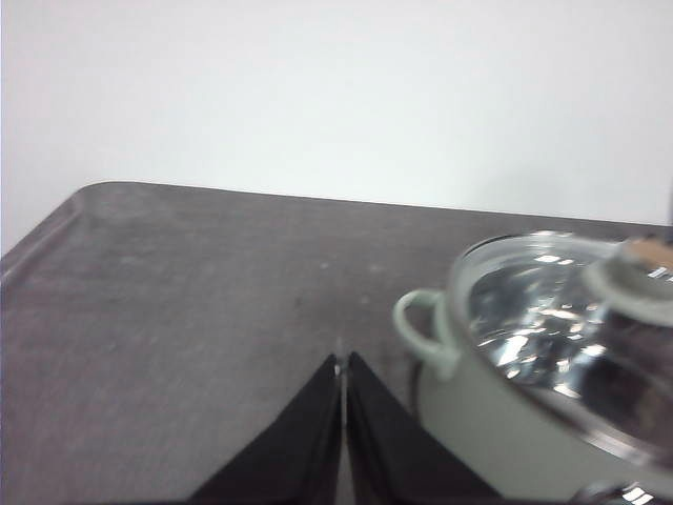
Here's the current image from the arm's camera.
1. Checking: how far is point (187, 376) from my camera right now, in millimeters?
437 millimeters
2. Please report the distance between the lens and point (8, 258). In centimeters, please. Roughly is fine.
56 centimeters
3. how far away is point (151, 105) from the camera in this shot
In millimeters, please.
715 millimeters
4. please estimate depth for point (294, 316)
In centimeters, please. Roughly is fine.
53 centimeters
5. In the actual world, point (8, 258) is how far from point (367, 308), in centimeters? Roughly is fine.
42 centimeters
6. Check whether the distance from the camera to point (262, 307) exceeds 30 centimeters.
yep
